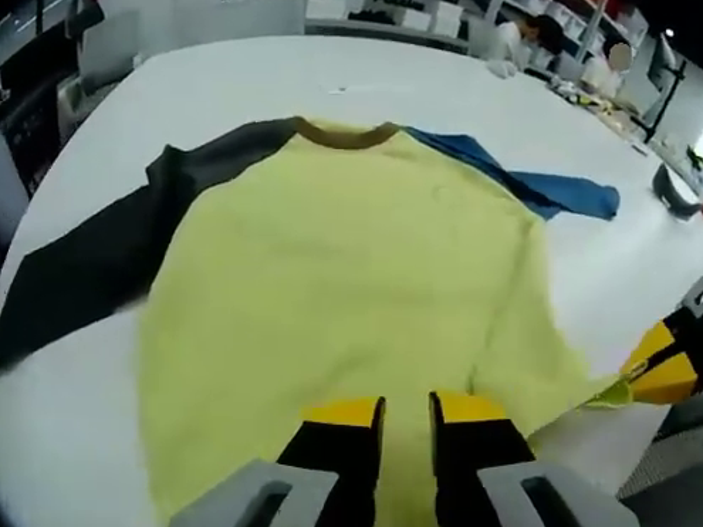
From the viewpoint of this photo, the spot at 510,111 is 20.6 in away.
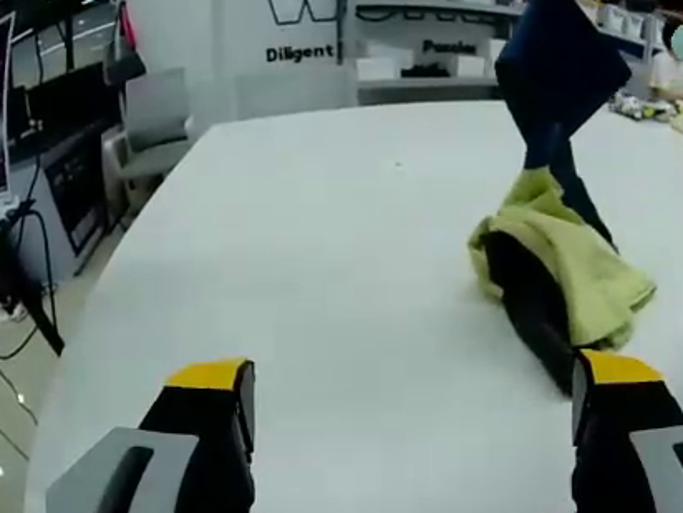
From the viewpoint of this photo, the spot at 153,223 is 20.5 in away.
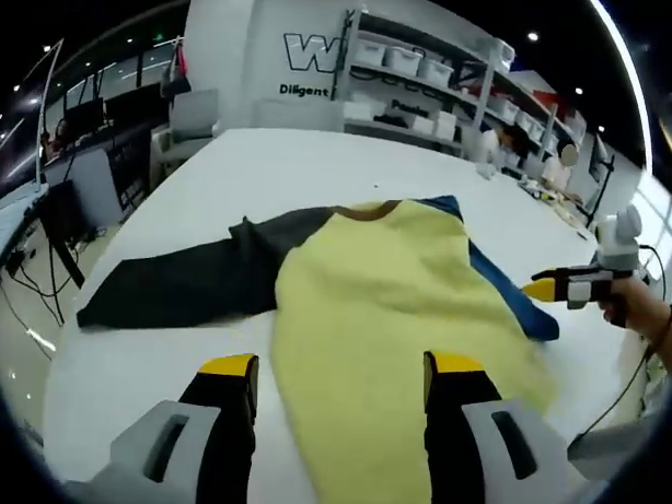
From the viewpoint of this photo, the spot at 287,273 is 9.6 in away.
